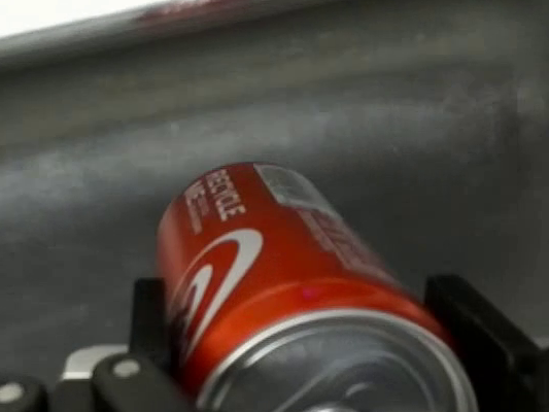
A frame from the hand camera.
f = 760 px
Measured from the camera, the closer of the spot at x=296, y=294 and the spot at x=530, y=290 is the spot at x=296, y=294.
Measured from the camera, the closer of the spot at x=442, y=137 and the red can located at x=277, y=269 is the red can located at x=277, y=269.
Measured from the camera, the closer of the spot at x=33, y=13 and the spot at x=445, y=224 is the spot at x=33, y=13.
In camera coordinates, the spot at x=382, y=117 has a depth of 32.0 centimeters.
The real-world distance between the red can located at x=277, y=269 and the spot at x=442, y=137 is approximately 19.2 centimeters.
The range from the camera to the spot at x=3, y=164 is 31.0 centimeters.
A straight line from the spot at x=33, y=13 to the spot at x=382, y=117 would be 18.2 centimeters long.
